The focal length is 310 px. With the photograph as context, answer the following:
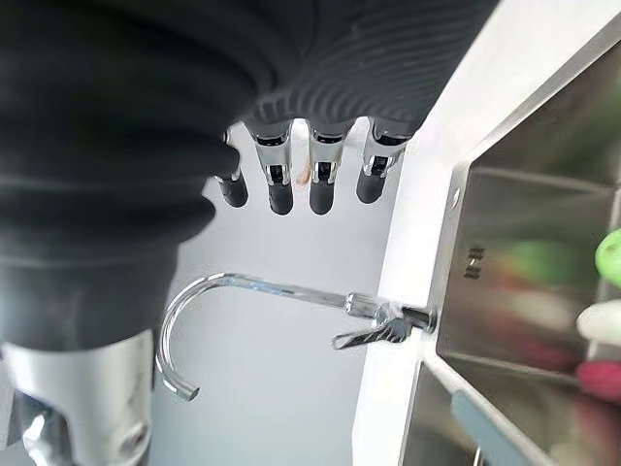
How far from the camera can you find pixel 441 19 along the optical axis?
64 mm

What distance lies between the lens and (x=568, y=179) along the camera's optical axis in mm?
422

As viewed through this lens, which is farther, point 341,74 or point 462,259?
point 462,259

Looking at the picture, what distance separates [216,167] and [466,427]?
355 millimetres

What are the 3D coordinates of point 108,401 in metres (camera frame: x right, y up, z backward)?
(-0.037, -0.030, -0.060)

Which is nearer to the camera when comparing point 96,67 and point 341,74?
point 96,67

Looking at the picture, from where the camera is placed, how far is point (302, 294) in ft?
1.61

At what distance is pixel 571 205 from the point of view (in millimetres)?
427

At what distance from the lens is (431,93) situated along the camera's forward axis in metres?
0.09

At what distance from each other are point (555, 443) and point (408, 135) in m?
0.28

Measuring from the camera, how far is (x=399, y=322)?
0.43 metres

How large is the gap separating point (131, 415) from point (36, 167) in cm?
5.1

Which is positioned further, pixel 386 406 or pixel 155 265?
pixel 386 406

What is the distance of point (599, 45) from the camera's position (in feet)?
0.77

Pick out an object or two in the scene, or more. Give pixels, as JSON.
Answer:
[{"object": "vegetables", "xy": [608, 321]}]

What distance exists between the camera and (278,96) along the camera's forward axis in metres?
0.08

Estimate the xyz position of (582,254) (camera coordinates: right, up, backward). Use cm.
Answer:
(40.0, -1.0, -42.6)

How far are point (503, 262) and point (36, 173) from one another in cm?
53.2
